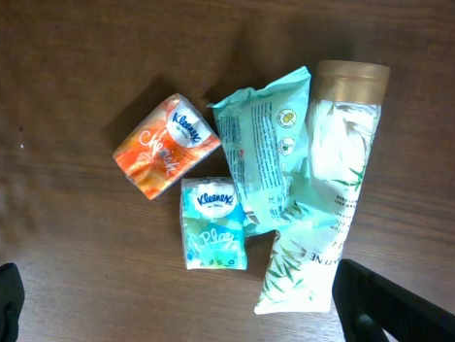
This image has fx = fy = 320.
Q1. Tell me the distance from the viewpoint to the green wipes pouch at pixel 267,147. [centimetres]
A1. 22.4 centimetres

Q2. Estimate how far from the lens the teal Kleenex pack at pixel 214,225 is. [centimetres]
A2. 25.4 centimetres

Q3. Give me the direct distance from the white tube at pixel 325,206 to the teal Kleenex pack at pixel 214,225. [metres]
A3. 0.084 metres

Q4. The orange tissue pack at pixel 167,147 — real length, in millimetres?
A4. 78 millimetres

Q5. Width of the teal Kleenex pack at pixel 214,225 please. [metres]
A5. 0.050 metres

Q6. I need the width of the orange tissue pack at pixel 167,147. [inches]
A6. 2.1 inches

